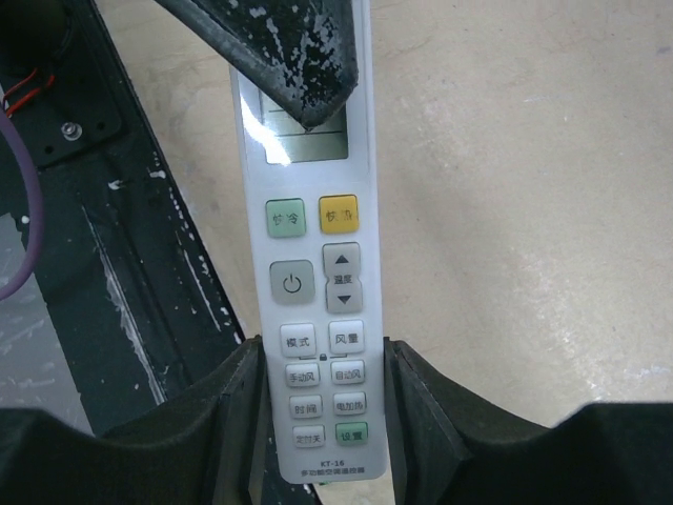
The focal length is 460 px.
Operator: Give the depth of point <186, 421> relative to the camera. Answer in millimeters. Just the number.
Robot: 76
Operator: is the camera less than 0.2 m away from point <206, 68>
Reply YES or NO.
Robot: NO
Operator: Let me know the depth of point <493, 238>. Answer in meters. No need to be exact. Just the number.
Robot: 0.32
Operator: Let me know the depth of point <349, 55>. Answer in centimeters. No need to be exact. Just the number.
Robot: 9
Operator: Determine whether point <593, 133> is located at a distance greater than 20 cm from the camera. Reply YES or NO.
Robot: YES
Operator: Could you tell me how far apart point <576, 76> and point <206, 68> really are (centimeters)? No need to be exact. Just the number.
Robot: 28
